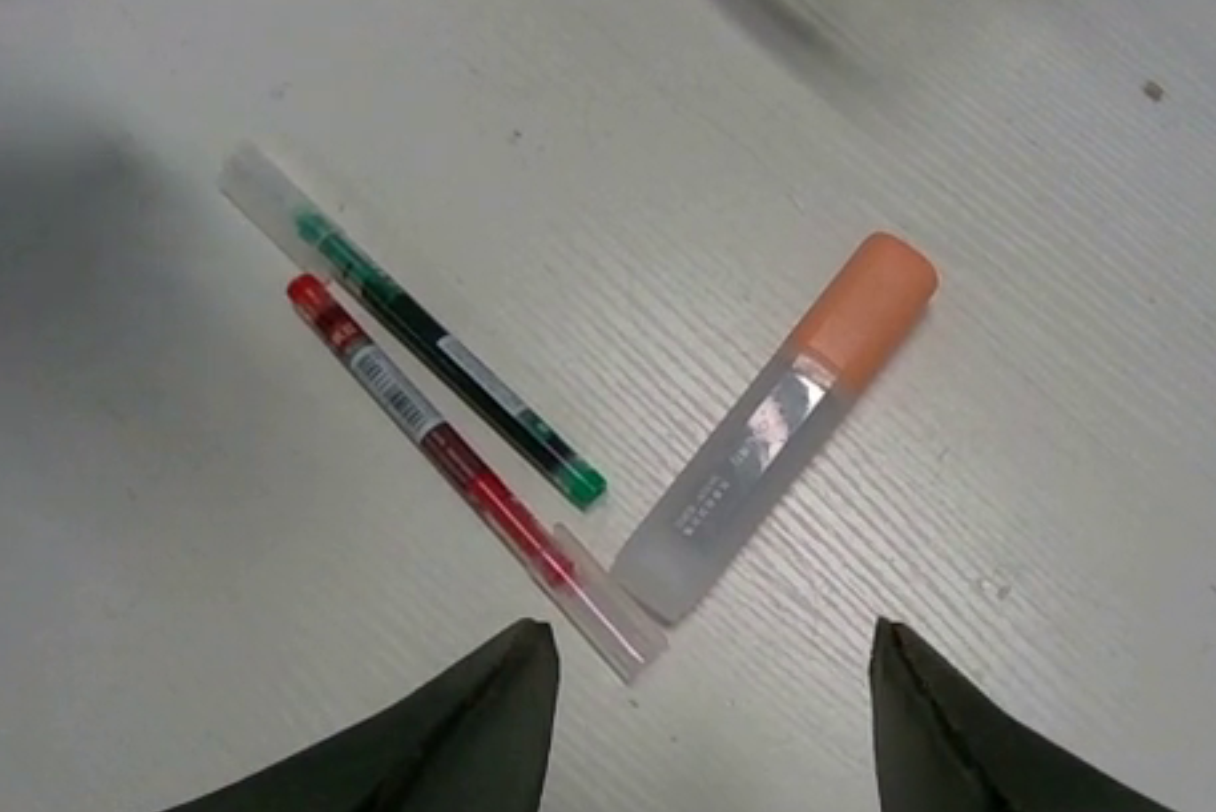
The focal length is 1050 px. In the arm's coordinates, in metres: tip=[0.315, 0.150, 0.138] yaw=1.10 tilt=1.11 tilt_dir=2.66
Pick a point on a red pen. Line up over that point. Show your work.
Red pen: at (610, 621)
Spot straight below the gripper: (717, 702)
Offset right in the image ≈ -0.028 m
Offset up in the image ≈ 0.020 m
Image right, in the arm's axes = (cos(yaw), sin(yaw)) = (cos(1.10), sin(1.10)) = (0.454, 0.891)
Image up, in the arm's axes = (-sin(yaw), cos(yaw)) = (-0.891, 0.454)
Move = offset right * image right + offset up * image up = -0.028 * (0.454, 0.891) + 0.020 * (-0.891, 0.454) = (-0.031, -0.016) m
New position = tip + move = (0.315, 0.150) + (-0.031, -0.016) = (0.284, 0.134) m
Distance to move = sqrt((-0.031)^2 + (-0.016)^2) = 0.035 m
Lined up before moving (within 0.02 m)? 0.035 >= 0.02, so no
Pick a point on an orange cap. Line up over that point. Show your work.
Orange cap: at (866, 315)
Spot straight below the gripper: (717, 702)
Offset right in the image ≈ 0.038 m
Offset up in the image ≈ 0.100 m
Image right, in the arm's axes = (cos(yaw), sin(yaw)) = (cos(1.10), sin(1.10)) = (0.454, 0.891)
Image up, in the arm's axes = (-sin(yaw), cos(yaw)) = (-0.891, 0.454)
Move = offset right * image right + offset up * image up = 0.038 * (0.454, 0.891) + 0.100 * (-0.891, 0.454) = (-0.072, 0.079) m
New position = tip + move = (0.315, 0.150) + (-0.072, 0.079) = (0.243, 0.229) m
Distance to move = sqrt((-0.072)^2 + 0.079^2) = 0.107 m
Lined up before moving (within 0.02 m)? 0.107 >= 0.02, so no
